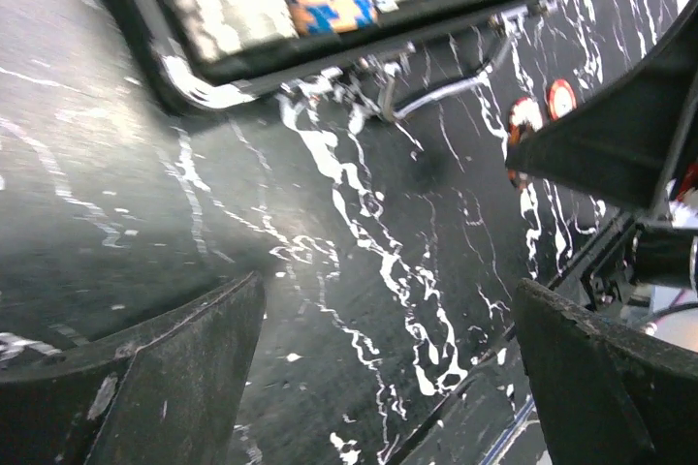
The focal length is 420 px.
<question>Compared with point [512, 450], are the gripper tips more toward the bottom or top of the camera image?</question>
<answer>top</answer>
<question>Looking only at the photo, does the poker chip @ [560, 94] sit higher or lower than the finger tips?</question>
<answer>higher</answer>
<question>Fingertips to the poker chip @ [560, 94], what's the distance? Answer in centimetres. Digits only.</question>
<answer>27.9</answer>
